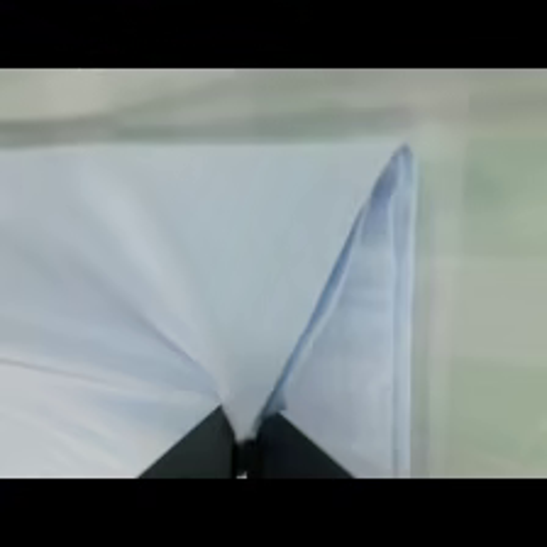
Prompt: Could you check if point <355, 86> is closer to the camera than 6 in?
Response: no

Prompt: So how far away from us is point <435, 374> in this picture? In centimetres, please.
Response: approximately 23.5 cm

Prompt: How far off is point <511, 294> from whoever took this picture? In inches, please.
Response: approximately 8.1 in

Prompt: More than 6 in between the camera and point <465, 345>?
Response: yes

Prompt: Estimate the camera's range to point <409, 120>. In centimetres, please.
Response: approximately 20.3 cm

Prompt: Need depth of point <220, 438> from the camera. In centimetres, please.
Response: approximately 15.4 cm

